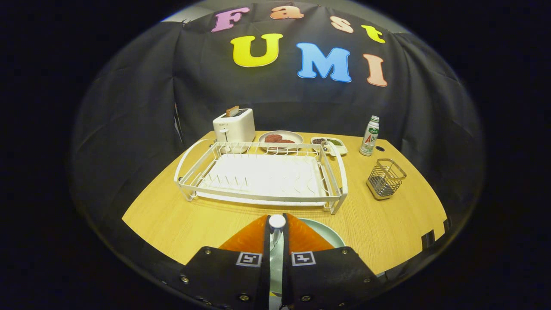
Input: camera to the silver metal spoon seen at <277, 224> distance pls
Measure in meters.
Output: That's 0.113 meters.
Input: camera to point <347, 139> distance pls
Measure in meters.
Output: That's 0.691 meters.
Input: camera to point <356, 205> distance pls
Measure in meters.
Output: That's 0.305 meters.
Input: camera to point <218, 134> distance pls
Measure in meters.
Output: That's 0.472 meters.
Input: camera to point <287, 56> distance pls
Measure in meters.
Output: That's 0.601 meters.
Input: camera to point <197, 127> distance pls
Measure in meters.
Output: That's 0.806 meters.
